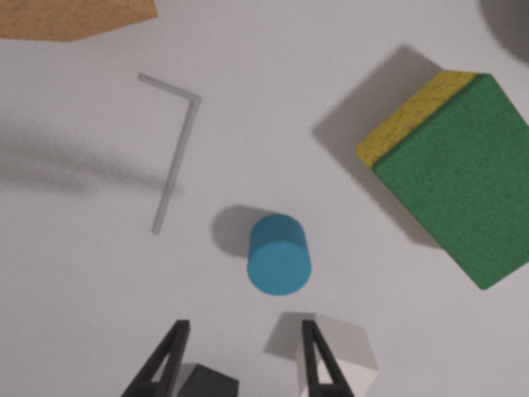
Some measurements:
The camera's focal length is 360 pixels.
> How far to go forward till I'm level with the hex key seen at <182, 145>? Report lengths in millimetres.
~89 millimetres
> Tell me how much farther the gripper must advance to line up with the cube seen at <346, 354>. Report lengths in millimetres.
~62 millimetres
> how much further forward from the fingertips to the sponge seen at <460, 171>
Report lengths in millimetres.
~54 millimetres
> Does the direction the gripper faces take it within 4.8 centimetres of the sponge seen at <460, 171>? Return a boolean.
false
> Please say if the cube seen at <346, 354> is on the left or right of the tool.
right
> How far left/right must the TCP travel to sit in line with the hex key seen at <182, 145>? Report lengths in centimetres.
left: 4.0 centimetres
